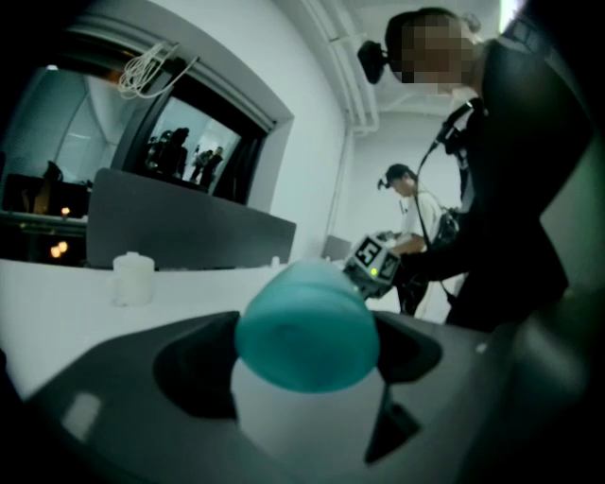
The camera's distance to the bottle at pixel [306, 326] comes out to 6.6 centimetres.
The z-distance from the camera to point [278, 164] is 84.1 centimetres.
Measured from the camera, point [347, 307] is 7.1 centimetres away.
